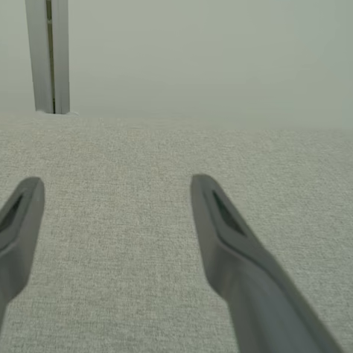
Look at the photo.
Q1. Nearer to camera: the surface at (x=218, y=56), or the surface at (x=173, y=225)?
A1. The surface at (x=173, y=225)

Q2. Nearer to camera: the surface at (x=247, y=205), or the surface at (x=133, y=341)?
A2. The surface at (x=133, y=341)

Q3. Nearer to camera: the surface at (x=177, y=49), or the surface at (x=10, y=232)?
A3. The surface at (x=10, y=232)

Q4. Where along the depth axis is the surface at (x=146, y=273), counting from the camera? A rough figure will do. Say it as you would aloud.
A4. Twenty-five centimetres

